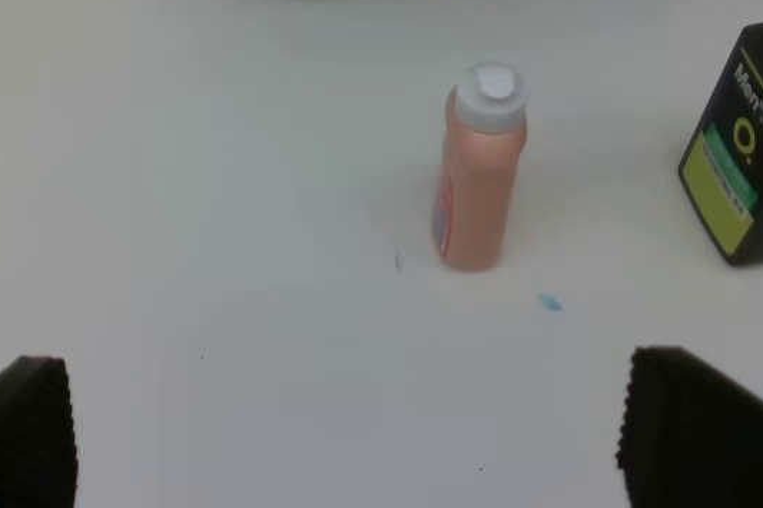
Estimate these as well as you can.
In the camera image, with column numbers increasing leftward, does the pink bottle located at 484,172 have a larger or smaller column number than the gripper?
Smaller
Turning the photo 90 degrees so its left edge becomes the bottom, would the black pump bottle located at 736,166 be above or below the gripper?
Above
Is the pink bottle located at 484,172 in the direction the gripper goes when it moves left in the camera image?
No
